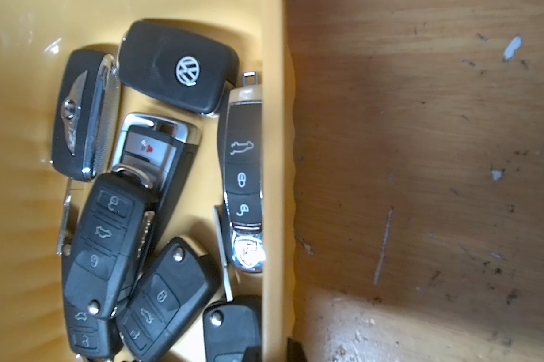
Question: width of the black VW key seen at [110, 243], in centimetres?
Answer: 3.6 centimetres.

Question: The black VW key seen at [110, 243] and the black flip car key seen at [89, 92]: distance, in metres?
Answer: 0.072 metres.

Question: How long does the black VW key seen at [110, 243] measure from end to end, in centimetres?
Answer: 6.9 centimetres.

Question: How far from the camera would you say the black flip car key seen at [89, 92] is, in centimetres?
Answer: 15.0 centimetres.

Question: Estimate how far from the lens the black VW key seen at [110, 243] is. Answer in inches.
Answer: 5.5 inches.

